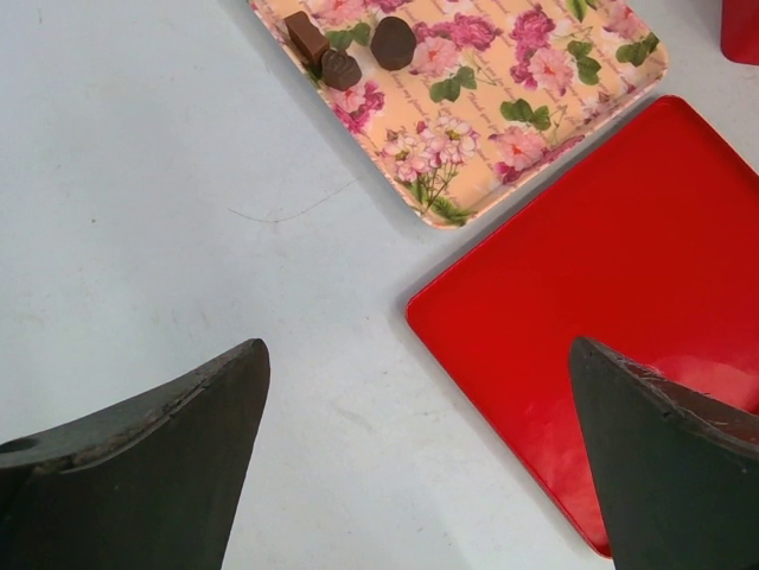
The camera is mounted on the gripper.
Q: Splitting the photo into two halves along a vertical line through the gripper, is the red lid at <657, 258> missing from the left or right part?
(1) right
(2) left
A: 2
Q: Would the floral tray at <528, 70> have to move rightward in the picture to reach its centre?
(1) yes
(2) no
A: 2
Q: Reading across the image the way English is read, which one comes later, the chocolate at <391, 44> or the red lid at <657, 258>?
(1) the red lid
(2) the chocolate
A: 1
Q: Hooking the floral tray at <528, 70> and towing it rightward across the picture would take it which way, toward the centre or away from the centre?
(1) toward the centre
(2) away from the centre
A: 2
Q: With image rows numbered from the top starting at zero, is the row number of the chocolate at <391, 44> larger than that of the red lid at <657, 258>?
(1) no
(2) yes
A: 1
